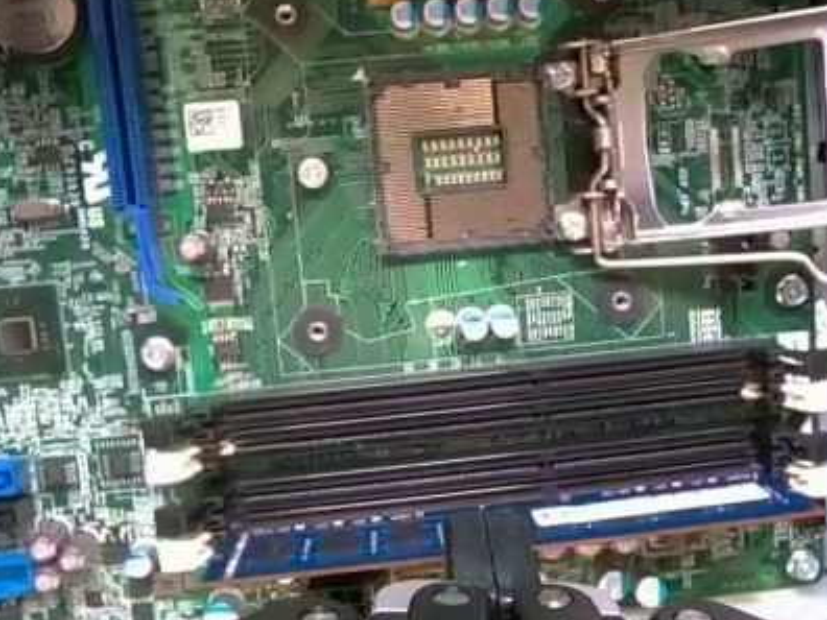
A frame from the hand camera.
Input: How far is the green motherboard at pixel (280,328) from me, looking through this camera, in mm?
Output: 201 mm
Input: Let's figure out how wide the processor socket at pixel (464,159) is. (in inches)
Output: 1.6 in
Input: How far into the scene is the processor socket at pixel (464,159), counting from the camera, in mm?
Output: 198 mm
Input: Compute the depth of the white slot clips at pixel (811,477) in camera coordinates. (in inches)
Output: 7.6 in
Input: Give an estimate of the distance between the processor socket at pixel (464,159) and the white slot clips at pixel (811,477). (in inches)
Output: 4.4 in
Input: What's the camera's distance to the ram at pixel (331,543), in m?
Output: 0.185 m
